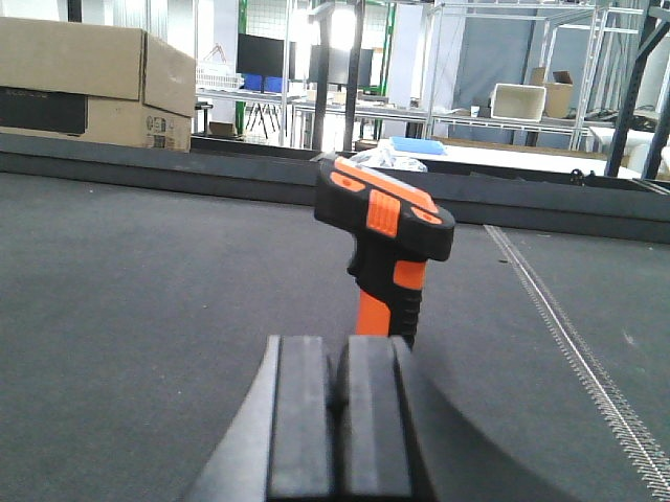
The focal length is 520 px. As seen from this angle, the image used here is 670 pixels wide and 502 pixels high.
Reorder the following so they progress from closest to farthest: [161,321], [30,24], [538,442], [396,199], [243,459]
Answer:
[243,459]
[396,199]
[538,442]
[161,321]
[30,24]

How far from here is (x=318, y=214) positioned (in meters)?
0.35

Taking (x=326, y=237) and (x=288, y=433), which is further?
(x=326, y=237)

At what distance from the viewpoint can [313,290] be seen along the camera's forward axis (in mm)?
614

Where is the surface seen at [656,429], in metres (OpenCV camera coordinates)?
(0.247, 0.149, 0.400)

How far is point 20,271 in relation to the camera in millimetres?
598

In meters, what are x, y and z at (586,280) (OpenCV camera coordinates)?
(0.343, 0.063, 0.711)

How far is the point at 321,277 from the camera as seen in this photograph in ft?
2.14

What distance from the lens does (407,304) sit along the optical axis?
1.202 ft

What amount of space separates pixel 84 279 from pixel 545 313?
0.53m

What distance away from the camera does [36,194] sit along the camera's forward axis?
929 mm

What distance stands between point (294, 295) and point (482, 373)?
227 mm

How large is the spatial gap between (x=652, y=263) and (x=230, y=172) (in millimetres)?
735

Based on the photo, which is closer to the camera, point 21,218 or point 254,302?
point 254,302

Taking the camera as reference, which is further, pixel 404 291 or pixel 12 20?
pixel 12 20

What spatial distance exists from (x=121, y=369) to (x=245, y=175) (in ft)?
2.02

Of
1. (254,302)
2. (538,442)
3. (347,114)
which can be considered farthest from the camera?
(347,114)

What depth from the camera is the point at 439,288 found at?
64.8 centimetres

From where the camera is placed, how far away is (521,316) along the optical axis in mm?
585

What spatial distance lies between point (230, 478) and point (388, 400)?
0.03m

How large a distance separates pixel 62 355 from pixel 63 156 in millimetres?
704

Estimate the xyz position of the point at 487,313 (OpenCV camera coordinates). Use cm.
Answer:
(17.2, 8.9, 58.7)

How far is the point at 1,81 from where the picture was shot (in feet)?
3.34
